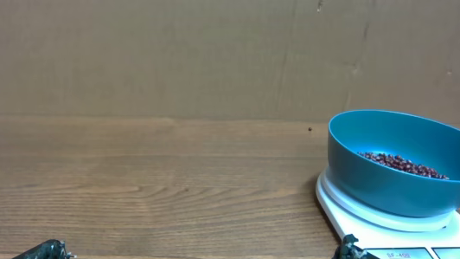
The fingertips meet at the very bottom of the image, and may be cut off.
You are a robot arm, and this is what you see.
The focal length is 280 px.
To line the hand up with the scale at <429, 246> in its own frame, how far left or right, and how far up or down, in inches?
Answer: 9.2 in to the right and 5.5 in down.
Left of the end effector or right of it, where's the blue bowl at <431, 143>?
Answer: Right.
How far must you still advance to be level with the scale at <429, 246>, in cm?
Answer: 14.9 cm.
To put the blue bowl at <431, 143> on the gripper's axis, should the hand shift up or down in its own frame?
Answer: Down.
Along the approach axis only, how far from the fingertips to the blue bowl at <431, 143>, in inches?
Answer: 10.5 in.
